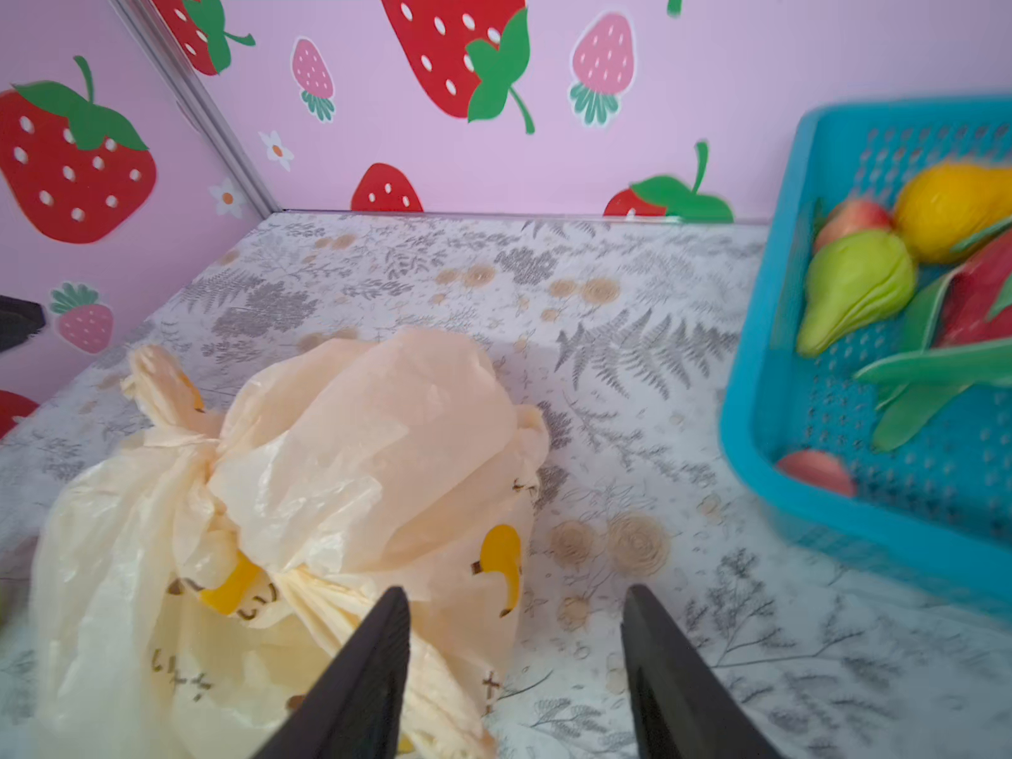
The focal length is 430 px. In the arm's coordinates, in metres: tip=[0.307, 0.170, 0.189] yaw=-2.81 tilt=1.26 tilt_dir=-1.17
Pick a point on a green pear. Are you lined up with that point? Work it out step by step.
Green pear: pixel (859, 286)
Where the gripper would land if it went straight down: (588, 729)
Offset right in the picture ≈ 0.219 m
Offset up in the picture ≈ 0.208 m
Picture right, in the arm's axes = (cos(yaw), sin(yaw)) = (cos(-2.81), sin(-2.81)) = (-0.946, -0.326)
Picture up, in the arm's axes = (-sin(yaw), cos(yaw)) = (0.326, -0.946)
Move = offset right × picture right + offset up × picture up = 0.219 × (-0.946, -0.326) + 0.208 × (0.326, -0.946) = (-0.139, -0.268) m
Goal = tip + move = (0.307, 0.170) + (-0.139, -0.268) = (0.168, -0.098) m
Distance to move = √((-0.139)² + (-0.268)²) = 0.302 m
Lined up (within 0.02 m)? 0.302 ≥ 0.02, so no
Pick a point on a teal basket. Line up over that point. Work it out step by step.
Teal basket: pixel (990, 515)
Where the gripper would land if it went straight down: (588, 729)
Offset right in the picture ≈ 0.233 m
Offset up in the picture ≈ 0.077 m
Picture right, in the arm's axes = (cos(yaw), sin(yaw)) = (cos(-2.81), sin(-2.81)) = (-0.946, -0.326)
Picture up, in the arm's axes = (-sin(yaw), cos(yaw)) = (0.326, -0.946)
Move = offset right × picture right + offset up × picture up = 0.233 × (-0.946, -0.326) + 0.077 × (0.326, -0.946) = (-0.195, -0.149) m
Goal = tip + move = (0.307, 0.170) + (-0.195, -0.149) = (0.112, 0.021) m
Distance to move = √((-0.195)² + (-0.149)²) = 0.245 m
Lined up before moving (within 0.02 m)? 0.245 ≥ 0.02, so no
